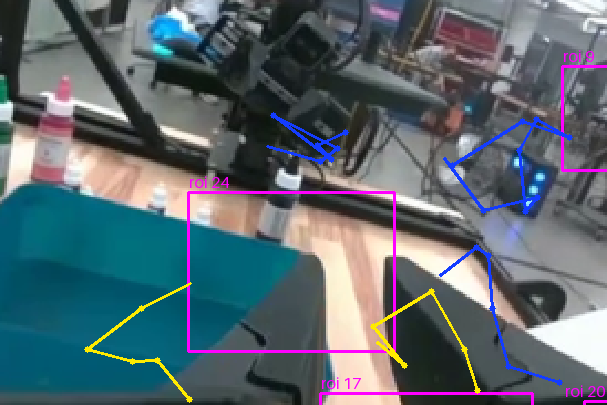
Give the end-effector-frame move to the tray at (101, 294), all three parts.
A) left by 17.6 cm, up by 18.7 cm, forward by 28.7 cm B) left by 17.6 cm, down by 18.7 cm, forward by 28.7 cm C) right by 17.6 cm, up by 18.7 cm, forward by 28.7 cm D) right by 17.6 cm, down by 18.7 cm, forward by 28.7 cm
B

